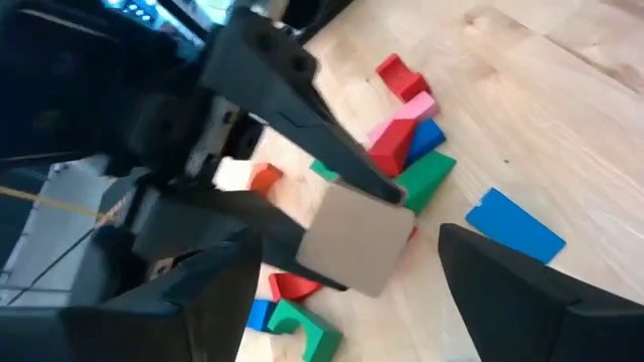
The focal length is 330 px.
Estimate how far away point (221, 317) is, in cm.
7.5
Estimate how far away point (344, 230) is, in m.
0.103
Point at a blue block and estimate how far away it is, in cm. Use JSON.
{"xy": [506, 224], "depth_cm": 23.6}
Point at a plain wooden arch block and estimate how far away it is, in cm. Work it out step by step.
Pixel: (354, 241)
Edge pixels: (314, 219), (398, 257)
Size in the image = sqrt((398 - 314)**2 + (257 - 219)**2) = 92 px
Real size ~ 2.9 cm
Distance = focal length * real size / size in the image = 330 * 2.9 / 92 = 10.4 cm
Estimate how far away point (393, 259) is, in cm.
10.3
